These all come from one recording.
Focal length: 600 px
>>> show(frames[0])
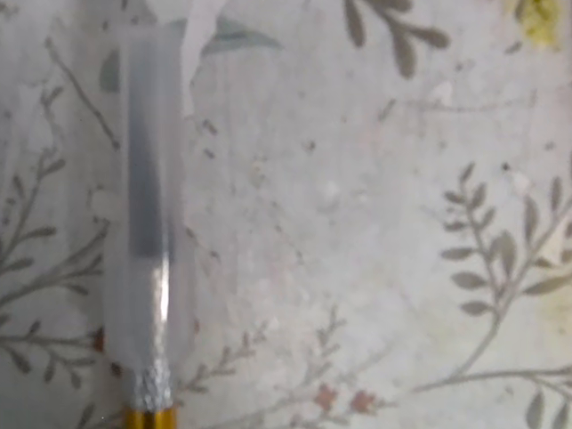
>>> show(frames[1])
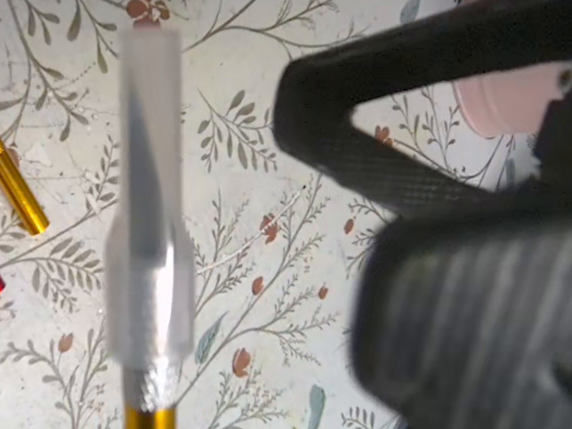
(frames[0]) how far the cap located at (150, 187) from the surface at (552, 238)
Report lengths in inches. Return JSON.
{"value_in": 2.6}

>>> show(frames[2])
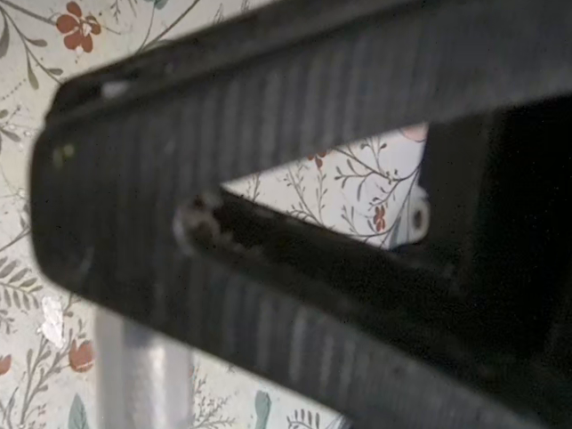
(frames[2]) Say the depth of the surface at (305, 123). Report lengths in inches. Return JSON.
{"value_in": 2.1}

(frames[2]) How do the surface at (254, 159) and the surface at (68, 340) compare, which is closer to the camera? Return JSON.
{"value": "surface at (254, 159)"}

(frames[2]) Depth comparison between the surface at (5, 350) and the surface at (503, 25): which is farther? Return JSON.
{"value": "surface at (5, 350)"}

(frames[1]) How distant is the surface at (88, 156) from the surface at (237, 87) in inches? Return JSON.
{"value_in": 3.2}

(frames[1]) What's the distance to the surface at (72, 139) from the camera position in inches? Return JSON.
{"value_in": 7.7}

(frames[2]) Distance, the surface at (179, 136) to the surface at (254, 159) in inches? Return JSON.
{"value_in": 0.3}

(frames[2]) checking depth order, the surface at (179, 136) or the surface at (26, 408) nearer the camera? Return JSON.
{"value": "surface at (179, 136)"}

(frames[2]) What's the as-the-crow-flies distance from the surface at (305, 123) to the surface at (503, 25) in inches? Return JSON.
{"value_in": 0.6}

